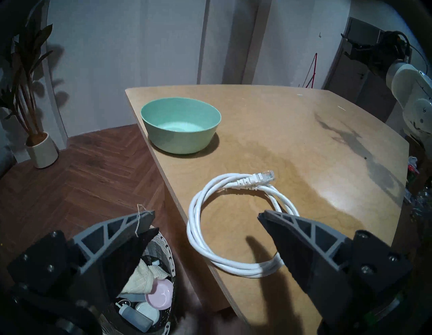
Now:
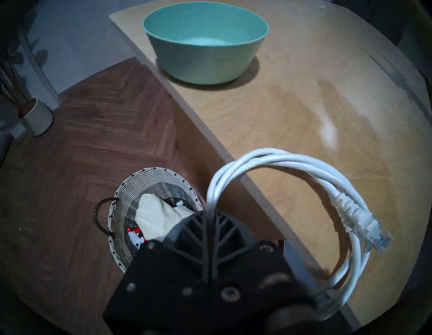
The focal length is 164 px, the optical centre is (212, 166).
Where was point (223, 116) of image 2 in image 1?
[183, 175]
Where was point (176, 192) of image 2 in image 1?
[154, 251]
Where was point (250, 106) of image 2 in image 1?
[204, 171]
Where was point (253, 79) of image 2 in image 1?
[212, 154]
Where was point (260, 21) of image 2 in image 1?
[220, 116]
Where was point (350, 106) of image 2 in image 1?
[288, 175]
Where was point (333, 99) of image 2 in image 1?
[273, 170]
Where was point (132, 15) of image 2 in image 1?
[142, 94]
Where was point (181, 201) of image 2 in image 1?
[157, 261]
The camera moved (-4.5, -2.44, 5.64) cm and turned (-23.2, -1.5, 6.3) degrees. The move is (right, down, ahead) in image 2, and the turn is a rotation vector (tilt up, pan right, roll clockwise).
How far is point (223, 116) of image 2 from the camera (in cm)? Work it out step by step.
In image 1: (183, 175)
Lens distortion: small
With the camera's turn undone = (183, 175) rotated by (23.2, 1.5, -6.3) degrees = (183, 110)
Shift in x = 183 - 223 = -40 px
Pixels from centre = 183 - 212 = -29 px
Depth = (focal length × move right - pixels from centre × move ahead) / shift = (164 × (-4.5) - (-29) × 5.64) / (-40) = (-738 - (-163.56)) / (-40) = -574.44 / (-40) = 14.4 cm
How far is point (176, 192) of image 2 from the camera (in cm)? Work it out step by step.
In image 1: (154, 251)
Lens distortion: small
With the camera's turn undone = (154, 251) rotated by (23.2, 1.5, -6.3) degrees = (170, 183)
Shift in y = 183 - 192 = -9 px, too small to triangulate
Estimated depth ≈ 69.4 cm
